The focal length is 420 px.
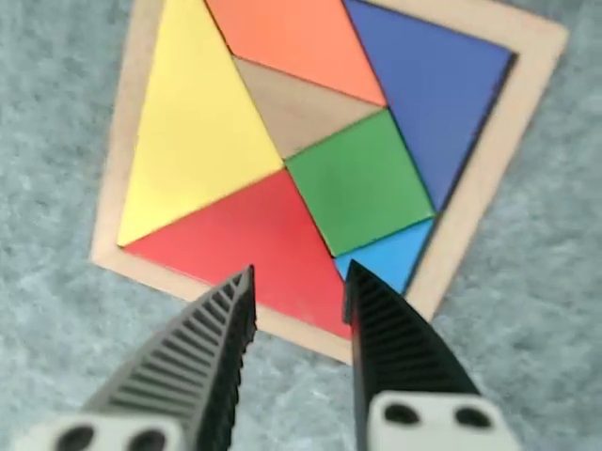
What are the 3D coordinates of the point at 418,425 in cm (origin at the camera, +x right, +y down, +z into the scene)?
(2.0, 3.3, 7.2)

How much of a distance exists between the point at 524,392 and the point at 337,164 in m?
0.107

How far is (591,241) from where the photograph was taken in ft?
0.448

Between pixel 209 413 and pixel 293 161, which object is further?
pixel 293 161

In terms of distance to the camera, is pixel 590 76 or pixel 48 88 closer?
pixel 590 76

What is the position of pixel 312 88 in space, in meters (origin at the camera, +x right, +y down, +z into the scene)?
(0.004, -0.044, 0.135)

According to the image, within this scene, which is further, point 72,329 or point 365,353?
point 72,329

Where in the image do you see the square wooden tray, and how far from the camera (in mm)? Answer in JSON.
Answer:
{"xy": [478, 170], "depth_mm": 134}

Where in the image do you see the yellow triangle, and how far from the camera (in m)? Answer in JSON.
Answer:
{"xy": [194, 131], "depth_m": 0.146}

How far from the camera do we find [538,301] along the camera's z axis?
14.4 cm

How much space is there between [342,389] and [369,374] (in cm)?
8.5

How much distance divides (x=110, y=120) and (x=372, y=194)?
9.5 cm

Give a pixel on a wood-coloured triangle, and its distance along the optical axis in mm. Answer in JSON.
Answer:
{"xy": [301, 107], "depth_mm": 137}

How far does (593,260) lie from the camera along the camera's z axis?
0.138 m

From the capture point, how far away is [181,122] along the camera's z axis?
0.146m

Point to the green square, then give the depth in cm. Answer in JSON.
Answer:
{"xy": [363, 179], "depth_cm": 14.0}

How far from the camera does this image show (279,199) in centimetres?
14.7

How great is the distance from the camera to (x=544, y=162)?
0.131 m

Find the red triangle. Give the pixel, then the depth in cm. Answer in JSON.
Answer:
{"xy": [254, 243], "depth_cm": 15.4}

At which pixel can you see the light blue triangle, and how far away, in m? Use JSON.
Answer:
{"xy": [390, 254], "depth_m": 0.146}

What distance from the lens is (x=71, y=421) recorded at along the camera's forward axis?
0.072 m

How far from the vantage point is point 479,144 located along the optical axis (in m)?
0.132

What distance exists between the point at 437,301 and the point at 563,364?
5.0 cm
